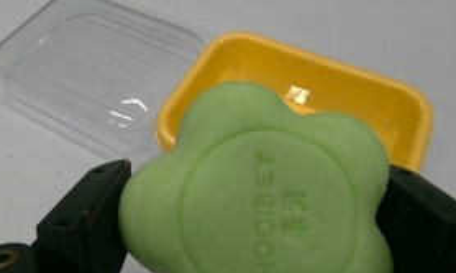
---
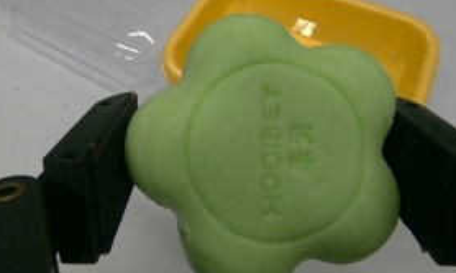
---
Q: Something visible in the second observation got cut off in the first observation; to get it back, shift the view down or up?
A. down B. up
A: A. down
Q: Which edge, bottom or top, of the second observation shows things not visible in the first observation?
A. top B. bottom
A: B. bottom
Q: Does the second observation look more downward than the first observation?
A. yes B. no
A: A. yes
